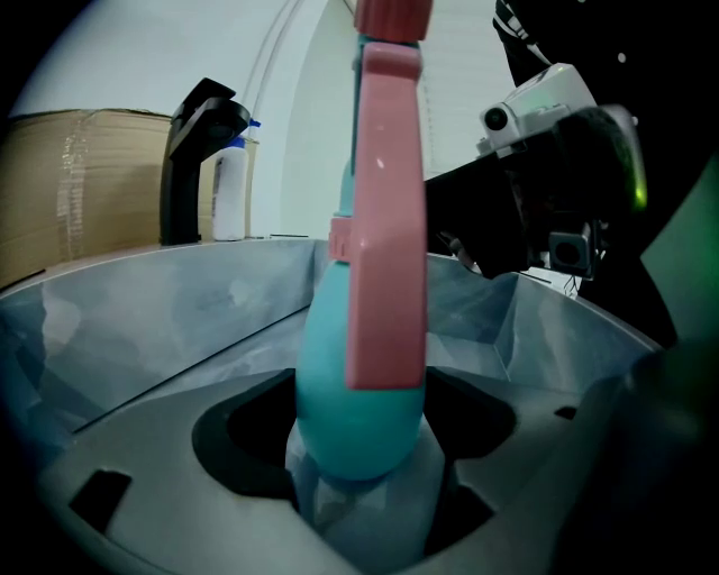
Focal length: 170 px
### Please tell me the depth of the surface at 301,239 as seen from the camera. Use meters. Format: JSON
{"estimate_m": 0.267}

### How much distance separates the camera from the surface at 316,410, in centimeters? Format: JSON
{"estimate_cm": 5.4}

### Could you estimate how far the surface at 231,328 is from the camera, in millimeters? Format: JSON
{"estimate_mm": 183}

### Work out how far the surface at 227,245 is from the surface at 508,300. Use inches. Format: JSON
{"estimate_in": 15.2}

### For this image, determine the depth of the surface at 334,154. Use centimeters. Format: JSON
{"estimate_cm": 67.2}

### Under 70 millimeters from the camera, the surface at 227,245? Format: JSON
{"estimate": false}

